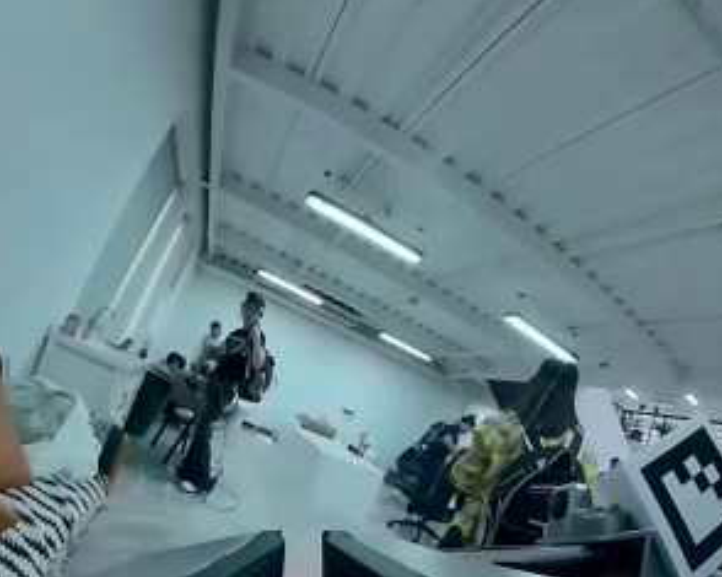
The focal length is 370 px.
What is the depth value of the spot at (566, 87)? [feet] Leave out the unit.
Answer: 6.0
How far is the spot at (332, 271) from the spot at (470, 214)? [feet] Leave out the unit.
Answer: 7.3
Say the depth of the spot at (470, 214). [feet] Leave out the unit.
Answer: 9.3
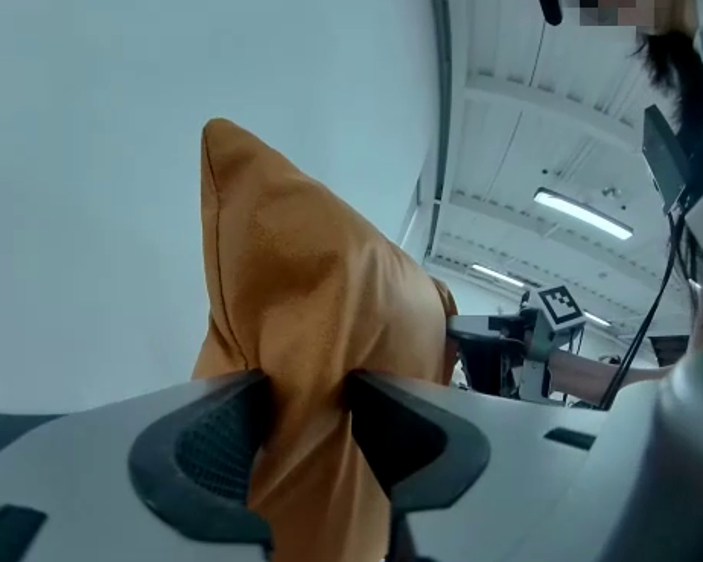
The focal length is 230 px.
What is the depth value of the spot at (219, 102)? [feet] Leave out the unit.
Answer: 0.8
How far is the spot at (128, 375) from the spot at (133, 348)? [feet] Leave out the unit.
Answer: 0.2
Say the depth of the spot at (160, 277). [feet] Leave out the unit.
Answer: 0.9
